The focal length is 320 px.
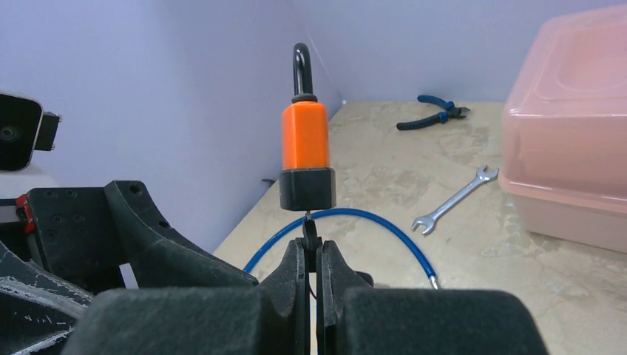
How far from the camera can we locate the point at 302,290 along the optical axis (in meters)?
0.09

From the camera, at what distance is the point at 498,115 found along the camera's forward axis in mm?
618

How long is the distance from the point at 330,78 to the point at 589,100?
719 millimetres

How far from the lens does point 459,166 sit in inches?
22.74

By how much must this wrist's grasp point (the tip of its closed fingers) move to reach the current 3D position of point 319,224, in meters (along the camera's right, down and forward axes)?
(0.001, 0.060, 0.502)

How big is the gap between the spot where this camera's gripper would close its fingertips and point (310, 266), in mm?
46

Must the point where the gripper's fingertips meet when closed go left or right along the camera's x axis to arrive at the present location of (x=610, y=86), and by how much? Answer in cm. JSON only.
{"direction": "right", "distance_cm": 26.1}

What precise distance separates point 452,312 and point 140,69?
28.66 inches

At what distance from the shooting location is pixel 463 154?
1.939 feet

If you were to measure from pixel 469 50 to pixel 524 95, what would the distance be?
0.33 m

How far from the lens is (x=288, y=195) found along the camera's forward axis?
12.1 centimetres

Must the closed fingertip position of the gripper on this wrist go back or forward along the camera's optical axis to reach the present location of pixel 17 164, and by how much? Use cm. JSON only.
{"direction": "forward", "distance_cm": 2.6}

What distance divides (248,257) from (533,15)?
0.67m

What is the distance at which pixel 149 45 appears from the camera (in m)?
0.62

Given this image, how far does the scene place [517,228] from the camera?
45.1cm

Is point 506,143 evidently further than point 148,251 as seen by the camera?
Yes

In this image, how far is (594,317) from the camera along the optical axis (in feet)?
1.13

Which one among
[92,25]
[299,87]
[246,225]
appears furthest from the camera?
[246,225]

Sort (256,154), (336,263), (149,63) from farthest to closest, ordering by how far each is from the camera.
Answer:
1. (256,154)
2. (149,63)
3. (336,263)

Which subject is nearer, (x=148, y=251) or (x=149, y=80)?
(x=148, y=251)

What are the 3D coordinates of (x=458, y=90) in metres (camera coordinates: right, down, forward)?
(0.299, -0.197, 0.689)

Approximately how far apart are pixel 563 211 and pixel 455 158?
25.0 cm

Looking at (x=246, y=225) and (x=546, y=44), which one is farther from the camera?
(x=246, y=225)

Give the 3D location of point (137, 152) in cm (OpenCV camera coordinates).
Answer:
(-36.7, -5.9, 64.6)

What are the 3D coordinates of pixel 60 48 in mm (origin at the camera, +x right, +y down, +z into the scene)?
(-438, -226, 537)

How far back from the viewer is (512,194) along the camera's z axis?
0.39 m

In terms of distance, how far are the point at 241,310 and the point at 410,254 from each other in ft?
1.66
